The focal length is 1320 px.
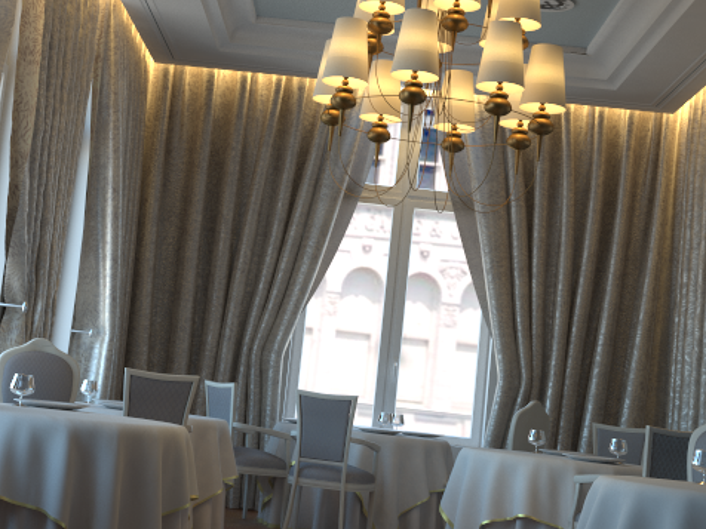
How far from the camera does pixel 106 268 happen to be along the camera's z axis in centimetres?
1087

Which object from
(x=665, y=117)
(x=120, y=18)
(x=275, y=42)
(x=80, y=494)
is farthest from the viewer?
(x=665, y=117)

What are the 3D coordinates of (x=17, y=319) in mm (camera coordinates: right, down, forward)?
(-2241, 366, 8725)

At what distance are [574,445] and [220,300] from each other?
352 cm

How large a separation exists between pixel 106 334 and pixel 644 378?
4861 millimetres

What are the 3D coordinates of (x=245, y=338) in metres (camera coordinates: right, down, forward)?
(-0.99, 0.68, 12.14)

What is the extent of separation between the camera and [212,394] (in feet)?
35.3

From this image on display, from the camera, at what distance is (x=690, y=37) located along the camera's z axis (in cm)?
1003

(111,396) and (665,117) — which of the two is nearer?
(111,396)

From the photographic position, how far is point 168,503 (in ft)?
21.5

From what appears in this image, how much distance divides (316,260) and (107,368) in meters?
2.29

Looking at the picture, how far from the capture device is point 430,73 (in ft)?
22.4

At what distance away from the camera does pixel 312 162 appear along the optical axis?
12.3 m

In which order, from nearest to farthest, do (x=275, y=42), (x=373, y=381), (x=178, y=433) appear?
(x=178, y=433)
(x=275, y=42)
(x=373, y=381)

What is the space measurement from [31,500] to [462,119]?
346cm

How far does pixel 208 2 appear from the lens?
10497mm

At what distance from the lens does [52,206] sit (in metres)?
8.94

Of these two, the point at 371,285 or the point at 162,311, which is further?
the point at 371,285

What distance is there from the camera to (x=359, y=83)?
729 cm

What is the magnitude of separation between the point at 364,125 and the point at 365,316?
22.4 ft

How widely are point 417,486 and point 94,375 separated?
2862 mm

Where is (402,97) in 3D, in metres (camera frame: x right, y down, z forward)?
(0.26, -0.88, 6.86)

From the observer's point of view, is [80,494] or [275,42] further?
[275,42]
